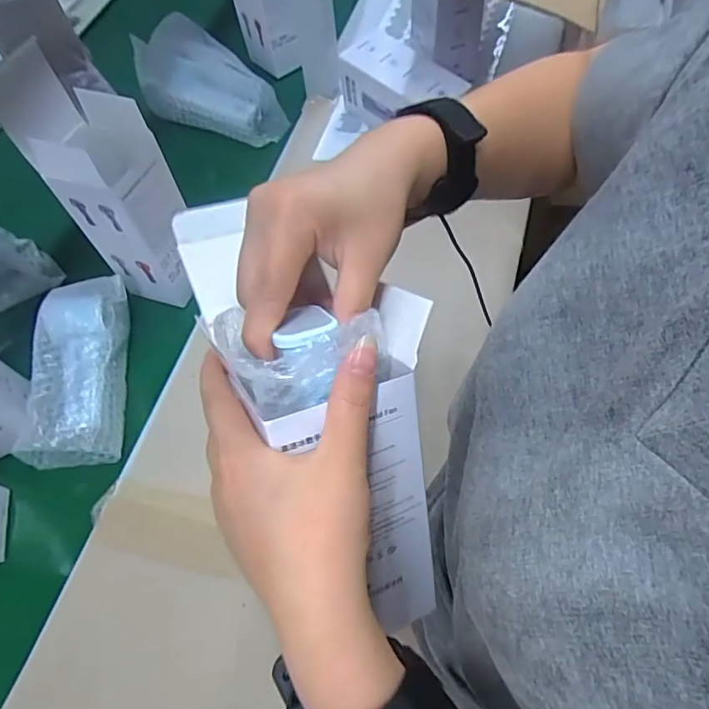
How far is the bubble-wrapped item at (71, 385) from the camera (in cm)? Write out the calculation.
Opposite edges: (82, 281), (67, 468)
True size ≈ 18.9 cm
Size in pixels = √((82 − 67)² + (468 − 281)²) = 188 px
Focal length ≈ 500 px
Depth = focal length × true size ÷ size in pixels = 500 × 18.9 ÷ 188 = 50.3 cm
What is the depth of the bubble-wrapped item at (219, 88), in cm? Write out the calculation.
Opposite edges: (131, 35), (268, 145)
True size ≈ 24.5 cm
Size in pixels = √((268 − 131)² + (145 − 35)²) = 176 px
Depth = focal length × true size ÷ size in pixels = 500 × 24.5 ÷ 176 = 69.6 cm
